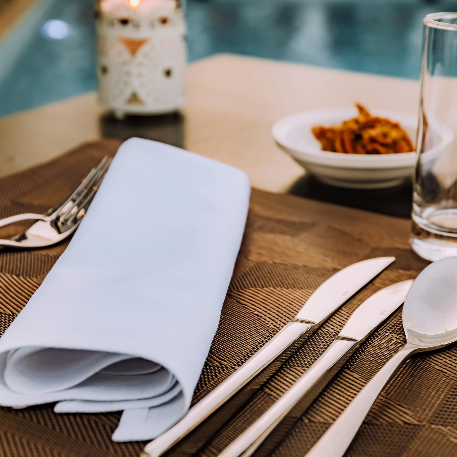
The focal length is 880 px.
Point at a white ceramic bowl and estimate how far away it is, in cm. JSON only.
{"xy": [347, 163], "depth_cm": 57.8}
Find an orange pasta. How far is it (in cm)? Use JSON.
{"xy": [364, 136], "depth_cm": 61.9}
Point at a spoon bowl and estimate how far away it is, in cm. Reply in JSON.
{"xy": [445, 302], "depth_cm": 44.9}
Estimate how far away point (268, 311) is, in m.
0.458
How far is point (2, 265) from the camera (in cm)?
48.2
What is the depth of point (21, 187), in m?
0.580
